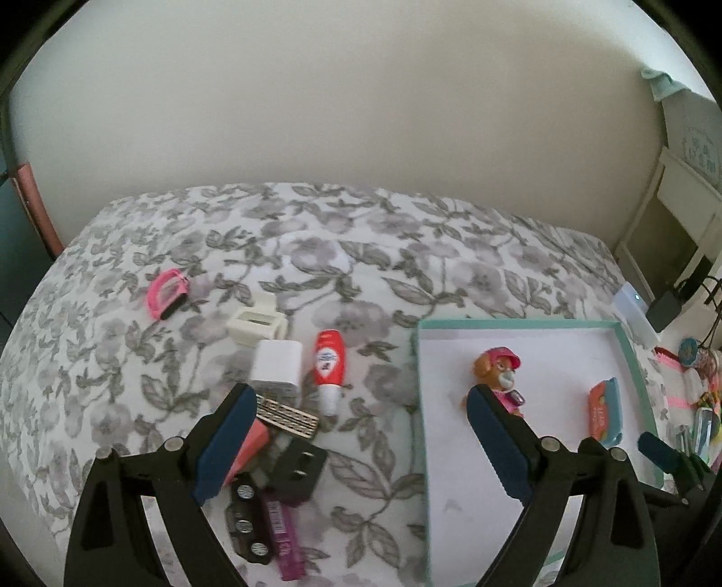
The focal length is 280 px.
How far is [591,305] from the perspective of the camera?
29.4cm

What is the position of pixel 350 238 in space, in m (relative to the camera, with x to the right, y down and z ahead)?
(-0.013, -0.095, 0.354)

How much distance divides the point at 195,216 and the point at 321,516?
0.484 meters

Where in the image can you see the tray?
[630,357]

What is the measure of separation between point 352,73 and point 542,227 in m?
0.422

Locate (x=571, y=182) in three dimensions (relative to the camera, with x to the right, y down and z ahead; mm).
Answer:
(410, -248, 377)

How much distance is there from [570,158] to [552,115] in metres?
0.093

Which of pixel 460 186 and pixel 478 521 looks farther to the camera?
pixel 460 186

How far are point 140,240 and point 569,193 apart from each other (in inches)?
32.29

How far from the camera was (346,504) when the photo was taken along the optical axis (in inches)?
6.82

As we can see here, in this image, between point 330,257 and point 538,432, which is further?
point 330,257

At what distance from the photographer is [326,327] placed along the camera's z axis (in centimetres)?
27.2

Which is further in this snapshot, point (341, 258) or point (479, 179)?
point (479, 179)

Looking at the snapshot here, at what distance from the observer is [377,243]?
34.6 centimetres

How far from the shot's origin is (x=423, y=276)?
31.8cm

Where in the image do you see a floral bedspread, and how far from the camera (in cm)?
[316,253], 32.3 cm

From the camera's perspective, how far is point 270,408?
207mm

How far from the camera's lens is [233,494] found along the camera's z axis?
0.150m

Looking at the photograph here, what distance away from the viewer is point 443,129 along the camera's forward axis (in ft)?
1.238
